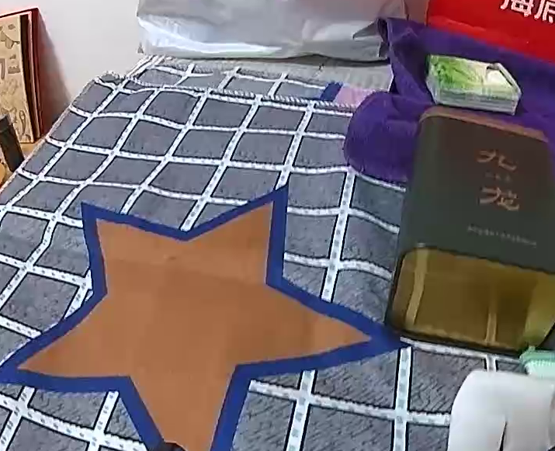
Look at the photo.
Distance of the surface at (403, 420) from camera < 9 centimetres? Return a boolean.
false
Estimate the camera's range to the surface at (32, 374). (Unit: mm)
202 millimetres
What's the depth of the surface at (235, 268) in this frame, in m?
0.249 metres
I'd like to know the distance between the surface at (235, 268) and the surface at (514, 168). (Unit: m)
0.151 metres
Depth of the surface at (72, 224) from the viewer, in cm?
27.4 centimetres
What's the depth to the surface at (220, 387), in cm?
19.8 centimetres
